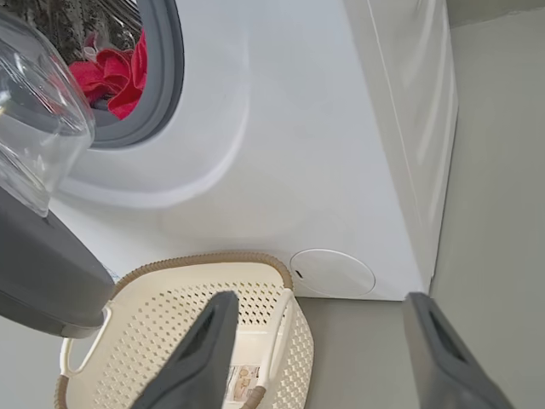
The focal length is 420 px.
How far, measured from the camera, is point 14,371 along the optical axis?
2.601ft

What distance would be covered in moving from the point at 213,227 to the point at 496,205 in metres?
0.410

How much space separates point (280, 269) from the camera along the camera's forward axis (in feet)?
1.587

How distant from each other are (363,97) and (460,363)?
0.283 metres

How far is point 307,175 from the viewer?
0.412m

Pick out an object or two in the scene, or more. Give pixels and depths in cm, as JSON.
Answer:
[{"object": "basket", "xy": [290, 374], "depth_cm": 43.2}]

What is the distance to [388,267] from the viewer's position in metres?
0.474

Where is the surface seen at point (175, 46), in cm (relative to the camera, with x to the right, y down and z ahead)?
(-8.1, -13.1, 38.5)

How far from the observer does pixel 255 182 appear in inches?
17.49

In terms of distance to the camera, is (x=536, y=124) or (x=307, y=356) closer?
(x=307, y=356)

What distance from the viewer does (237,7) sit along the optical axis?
0.333 metres

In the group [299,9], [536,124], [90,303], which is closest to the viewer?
[90,303]

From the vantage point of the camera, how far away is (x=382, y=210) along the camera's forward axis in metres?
0.411

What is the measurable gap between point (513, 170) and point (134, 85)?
0.548 m

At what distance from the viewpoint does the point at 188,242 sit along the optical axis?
0.574 m

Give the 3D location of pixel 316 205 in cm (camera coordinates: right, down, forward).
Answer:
(4.5, 0.2, 43.9)

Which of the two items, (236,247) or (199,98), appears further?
(236,247)

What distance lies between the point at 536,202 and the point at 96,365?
2.126 feet
